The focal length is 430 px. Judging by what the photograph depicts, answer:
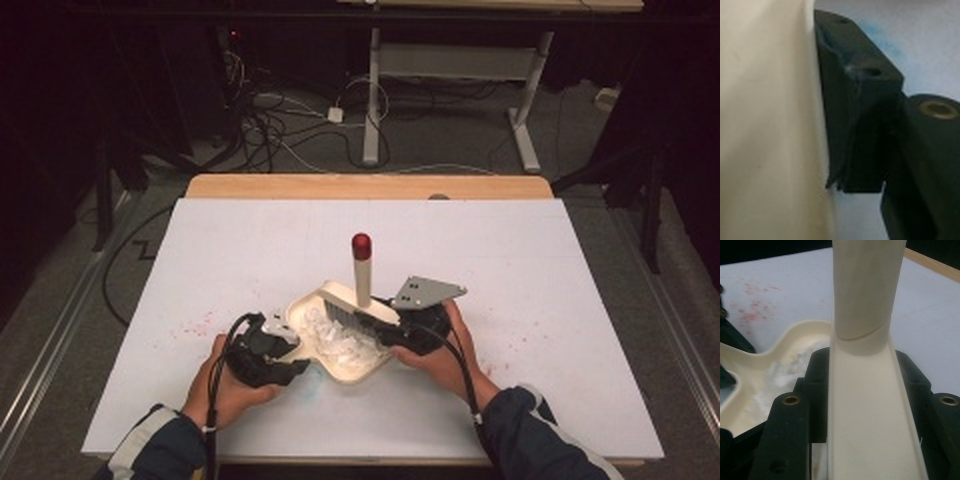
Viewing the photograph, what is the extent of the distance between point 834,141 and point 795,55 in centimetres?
2.7

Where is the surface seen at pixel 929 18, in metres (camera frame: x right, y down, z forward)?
(0.026, -0.030, 0.133)

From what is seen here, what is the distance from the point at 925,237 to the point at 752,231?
1.42 inches

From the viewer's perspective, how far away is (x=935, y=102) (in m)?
0.078

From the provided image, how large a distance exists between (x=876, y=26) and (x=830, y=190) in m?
0.059

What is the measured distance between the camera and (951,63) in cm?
13.4

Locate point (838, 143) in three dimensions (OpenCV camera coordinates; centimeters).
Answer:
(-0.1, 0.4, 8.2)

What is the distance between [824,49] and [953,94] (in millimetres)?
58

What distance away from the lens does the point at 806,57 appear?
0.096 metres

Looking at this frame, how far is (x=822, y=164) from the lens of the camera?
8.9cm

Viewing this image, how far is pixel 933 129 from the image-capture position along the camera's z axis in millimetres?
71

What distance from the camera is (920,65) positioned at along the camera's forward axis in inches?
5.14

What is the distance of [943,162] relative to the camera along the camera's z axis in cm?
6.5

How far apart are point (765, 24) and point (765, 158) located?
3.2 centimetres

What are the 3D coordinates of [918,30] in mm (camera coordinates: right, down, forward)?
(22, -27, 132)

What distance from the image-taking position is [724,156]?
0.091 m

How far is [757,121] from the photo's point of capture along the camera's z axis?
0.312 ft
